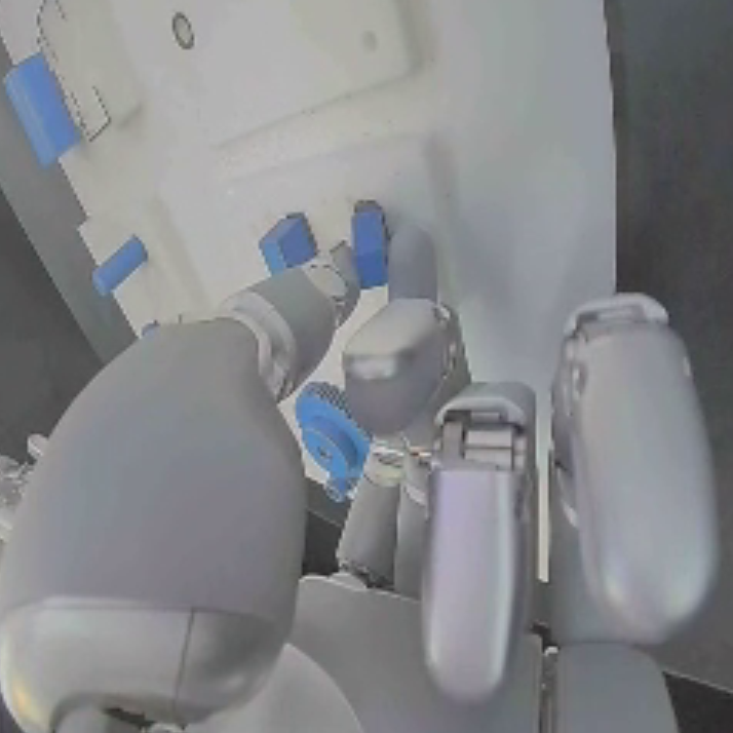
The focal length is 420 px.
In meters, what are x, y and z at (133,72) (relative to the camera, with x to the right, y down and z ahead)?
(-0.112, -0.116, 0.164)

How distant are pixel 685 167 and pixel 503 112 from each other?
0.05 m

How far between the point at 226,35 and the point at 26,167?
16.94 inches

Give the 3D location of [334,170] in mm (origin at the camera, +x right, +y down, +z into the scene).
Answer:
(-10, -53, 135)

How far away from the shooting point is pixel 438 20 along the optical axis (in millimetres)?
95

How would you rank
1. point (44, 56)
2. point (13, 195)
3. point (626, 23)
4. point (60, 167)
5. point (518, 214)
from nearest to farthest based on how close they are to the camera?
point (626, 23) → point (518, 214) → point (44, 56) → point (60, 167) → point (13, 195)

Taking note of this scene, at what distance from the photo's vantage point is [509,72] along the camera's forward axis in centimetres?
9.5

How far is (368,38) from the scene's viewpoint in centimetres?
10.0

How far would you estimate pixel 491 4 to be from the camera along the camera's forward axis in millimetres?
87

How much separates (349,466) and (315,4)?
0.18 metres

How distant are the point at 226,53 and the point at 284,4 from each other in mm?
34

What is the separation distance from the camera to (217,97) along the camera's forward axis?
0.14 meters

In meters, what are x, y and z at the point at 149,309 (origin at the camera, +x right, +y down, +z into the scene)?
(-0.167, -0.035, 0.294)

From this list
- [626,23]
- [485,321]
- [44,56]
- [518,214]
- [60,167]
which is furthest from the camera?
[60,167]

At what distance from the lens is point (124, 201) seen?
9.50 inches

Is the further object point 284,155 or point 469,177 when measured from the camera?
point 284,155

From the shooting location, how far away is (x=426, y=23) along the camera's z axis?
0.10 meters

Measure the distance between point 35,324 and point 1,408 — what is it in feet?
0.65

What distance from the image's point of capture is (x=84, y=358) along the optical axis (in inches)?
38.82

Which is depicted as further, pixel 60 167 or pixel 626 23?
pixel 60 167

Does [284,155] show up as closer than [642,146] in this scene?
No

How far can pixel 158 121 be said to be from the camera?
0.18 meters

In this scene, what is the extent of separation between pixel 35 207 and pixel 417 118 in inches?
21.40
